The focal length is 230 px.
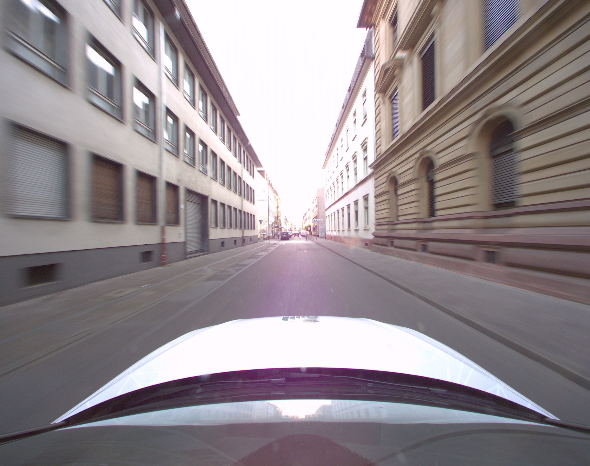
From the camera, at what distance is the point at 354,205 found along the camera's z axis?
869 inches

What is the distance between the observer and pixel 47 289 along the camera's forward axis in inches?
216

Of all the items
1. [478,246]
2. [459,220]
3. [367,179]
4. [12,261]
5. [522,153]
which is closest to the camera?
[12,261]

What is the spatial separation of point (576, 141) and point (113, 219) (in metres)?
12.1

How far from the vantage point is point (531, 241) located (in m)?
4.95

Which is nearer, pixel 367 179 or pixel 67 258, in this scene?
pixel 67 258

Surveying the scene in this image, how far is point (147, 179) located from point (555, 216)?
12588mm

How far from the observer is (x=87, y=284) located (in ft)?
21.4

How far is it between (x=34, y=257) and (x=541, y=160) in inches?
455

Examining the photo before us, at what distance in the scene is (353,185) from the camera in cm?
2199

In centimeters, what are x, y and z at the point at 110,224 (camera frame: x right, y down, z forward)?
(-594, -26, 732)

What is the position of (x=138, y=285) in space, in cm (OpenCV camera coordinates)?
(-465, 154, 679)

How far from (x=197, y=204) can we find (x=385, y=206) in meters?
11.9

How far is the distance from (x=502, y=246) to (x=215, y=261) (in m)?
11.9

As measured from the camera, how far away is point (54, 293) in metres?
5.67

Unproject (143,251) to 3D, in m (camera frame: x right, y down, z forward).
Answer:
(-5.89, 0.72, 8.86)

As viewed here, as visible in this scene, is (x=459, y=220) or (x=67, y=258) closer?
(x=67, y=258)

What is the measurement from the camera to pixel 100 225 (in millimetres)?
6941

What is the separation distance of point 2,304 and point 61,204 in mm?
2536

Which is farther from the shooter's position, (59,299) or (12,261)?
(59,299)

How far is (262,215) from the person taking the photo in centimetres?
4580

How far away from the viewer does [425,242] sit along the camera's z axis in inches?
369

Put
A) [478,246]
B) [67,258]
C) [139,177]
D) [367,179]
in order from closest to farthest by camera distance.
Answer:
1. [67,258]
2. [478,246]
3. [139,177]
4. [367,179]
